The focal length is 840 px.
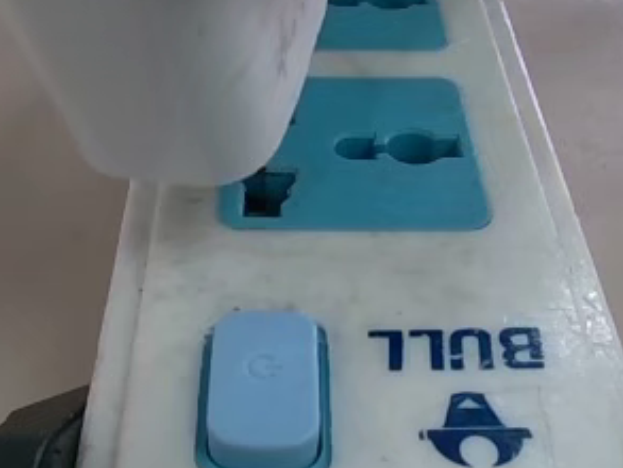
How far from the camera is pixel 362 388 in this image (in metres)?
0.09

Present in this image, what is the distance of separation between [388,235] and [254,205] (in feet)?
0.06

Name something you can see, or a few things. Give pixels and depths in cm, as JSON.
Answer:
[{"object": "blue switch", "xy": [260, 394], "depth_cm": 8.2}]

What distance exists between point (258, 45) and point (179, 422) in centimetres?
3.8

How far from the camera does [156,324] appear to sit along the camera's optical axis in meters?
0.09

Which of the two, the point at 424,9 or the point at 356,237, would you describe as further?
the point at 424,9

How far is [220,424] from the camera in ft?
0.26

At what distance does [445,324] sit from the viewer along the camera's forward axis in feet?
0.31

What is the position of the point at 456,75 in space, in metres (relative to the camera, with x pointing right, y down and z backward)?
(0.022, -0.024, -0.132)

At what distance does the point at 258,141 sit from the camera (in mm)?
91

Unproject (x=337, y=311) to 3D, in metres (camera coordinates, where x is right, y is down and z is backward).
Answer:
(0.003, 0.009, -0.095)

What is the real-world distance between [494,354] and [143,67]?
0.05m

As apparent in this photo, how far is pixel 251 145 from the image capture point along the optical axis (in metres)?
0.09

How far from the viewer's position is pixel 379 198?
10.9cm

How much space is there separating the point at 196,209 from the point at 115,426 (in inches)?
1.34

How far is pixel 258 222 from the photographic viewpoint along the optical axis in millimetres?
105

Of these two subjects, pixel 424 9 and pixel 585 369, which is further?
pixel 424 9
